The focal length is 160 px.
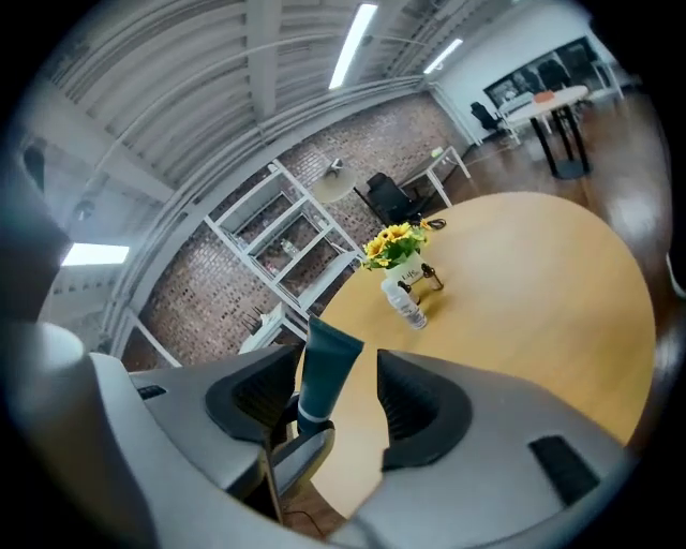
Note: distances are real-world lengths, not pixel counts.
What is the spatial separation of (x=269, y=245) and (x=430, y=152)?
3996mm

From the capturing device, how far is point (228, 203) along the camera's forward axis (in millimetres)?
1985

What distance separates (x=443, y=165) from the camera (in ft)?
10.318

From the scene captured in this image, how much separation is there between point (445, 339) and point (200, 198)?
296.5 centimetres

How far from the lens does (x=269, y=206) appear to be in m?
2.144

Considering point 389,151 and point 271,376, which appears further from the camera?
point 389,151

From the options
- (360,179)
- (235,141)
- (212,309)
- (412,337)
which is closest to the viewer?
(412,337)

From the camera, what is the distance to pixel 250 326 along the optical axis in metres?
2.136

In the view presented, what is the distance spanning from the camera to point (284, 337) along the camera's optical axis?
7.553ft

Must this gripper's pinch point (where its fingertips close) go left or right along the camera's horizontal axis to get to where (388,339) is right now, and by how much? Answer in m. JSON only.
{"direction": "right", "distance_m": 0.130}

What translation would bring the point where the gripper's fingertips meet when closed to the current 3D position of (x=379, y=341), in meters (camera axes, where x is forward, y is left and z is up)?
(0.288, -0.111, -0.140)

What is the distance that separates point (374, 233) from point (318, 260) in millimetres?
1038

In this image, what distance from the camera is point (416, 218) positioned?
2090mm

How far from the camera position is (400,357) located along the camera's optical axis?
0.078m

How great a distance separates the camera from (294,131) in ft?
7.094

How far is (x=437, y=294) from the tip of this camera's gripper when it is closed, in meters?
0.361

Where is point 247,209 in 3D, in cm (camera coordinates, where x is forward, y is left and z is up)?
(172.8, 111.6, 70.0)

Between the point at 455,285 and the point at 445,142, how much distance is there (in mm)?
5096

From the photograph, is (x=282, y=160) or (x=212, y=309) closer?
(x=212, y=309)

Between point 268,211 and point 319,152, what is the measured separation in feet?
4.298

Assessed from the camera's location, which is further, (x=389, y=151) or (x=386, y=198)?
(x=389, y=151)

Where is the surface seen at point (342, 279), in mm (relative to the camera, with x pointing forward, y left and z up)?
(2502, -37, -178)

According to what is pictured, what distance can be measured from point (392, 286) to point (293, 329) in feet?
5.055

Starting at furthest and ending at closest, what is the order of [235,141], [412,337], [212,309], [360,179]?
[360,179]
[212,309]
[235,141]
[412,337]

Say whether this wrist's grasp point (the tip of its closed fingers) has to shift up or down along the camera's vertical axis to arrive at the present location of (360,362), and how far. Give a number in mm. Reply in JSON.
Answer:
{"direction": "down", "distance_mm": 195}

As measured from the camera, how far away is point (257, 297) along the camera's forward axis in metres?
2.167

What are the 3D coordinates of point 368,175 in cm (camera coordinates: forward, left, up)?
(258.5, -49.3, 162.0)
